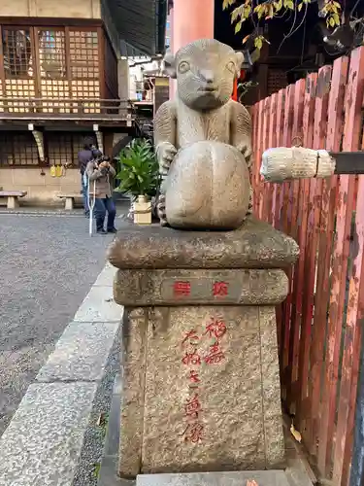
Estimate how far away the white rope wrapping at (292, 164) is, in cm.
94.1
